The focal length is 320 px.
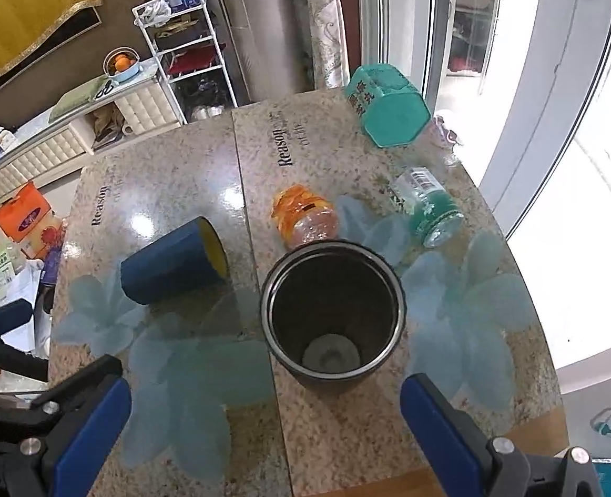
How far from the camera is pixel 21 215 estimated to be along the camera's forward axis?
686 mm

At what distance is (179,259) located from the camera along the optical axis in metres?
0.296

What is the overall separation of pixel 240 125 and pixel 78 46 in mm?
1775

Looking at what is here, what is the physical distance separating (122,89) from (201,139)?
1345mm

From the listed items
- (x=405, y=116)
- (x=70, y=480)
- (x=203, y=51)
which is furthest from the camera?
(x=203, y=51)

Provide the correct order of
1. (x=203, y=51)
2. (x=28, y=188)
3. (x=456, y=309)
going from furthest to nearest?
(x=203, y=51) → (x=28, y=188) → (x=456, y=309)

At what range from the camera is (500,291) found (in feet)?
1.063

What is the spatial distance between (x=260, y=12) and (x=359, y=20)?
1.560 ft

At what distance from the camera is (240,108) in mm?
527

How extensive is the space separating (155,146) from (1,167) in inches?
73.51

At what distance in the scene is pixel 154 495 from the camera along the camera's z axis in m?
0.229

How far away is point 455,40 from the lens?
1357mm

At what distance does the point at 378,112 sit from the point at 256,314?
29.8 centimetres

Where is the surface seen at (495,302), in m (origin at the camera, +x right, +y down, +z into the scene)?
(0.218, 0.054, 0.319)

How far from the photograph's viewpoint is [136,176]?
466 mm

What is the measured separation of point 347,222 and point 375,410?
0.212m

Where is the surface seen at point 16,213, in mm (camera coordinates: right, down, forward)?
(-838, -133, 665)

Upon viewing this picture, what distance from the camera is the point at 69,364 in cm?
30.7

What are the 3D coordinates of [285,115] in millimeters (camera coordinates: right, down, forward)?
(-28, -221, 504)

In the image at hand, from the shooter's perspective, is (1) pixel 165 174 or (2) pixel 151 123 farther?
(2) pixel 151 123

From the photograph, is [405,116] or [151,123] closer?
[405,116]

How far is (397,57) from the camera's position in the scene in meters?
1.475

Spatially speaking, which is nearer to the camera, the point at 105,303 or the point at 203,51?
the point at 105,303
